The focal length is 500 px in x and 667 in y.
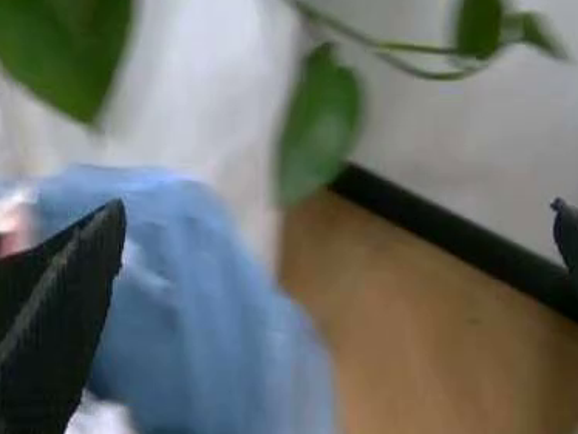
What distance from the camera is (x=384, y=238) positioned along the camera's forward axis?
918 millimetres

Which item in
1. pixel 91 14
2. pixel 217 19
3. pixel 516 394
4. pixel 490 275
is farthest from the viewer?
pixel 490 275

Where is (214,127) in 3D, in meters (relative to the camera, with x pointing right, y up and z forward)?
(-0.079, 0.070, 0.524)

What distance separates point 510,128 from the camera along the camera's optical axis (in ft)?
2.529

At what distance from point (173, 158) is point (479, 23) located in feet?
1.000

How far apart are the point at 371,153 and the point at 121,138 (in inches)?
21.39

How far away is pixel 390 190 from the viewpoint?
92.4 centimetres

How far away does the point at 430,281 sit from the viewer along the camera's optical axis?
2.779 ft

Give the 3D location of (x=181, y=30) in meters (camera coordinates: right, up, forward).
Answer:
(-0.098, 0.127, 0.454)

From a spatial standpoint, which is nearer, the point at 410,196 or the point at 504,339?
the point at 504,339

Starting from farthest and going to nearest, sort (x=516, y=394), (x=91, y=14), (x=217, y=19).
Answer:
(x=516, y=394) → (x=217, y=19) → (x=91, y=14)

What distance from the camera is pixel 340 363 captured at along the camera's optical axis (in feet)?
2.366

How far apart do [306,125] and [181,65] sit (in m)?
0.157

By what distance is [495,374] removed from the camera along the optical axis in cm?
72.3

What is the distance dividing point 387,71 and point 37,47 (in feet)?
2.028

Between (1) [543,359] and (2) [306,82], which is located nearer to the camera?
(2) [306,82]

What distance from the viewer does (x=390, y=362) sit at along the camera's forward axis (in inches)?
28.61

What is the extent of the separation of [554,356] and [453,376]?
0.166 meters

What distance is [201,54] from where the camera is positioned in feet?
1.559

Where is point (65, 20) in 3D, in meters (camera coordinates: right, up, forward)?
(-0.142, 0.093, 0.315)

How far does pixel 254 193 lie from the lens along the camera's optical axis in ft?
2.071

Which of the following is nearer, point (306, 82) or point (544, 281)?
point (306, 82)

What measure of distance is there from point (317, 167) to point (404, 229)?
1.887 feet
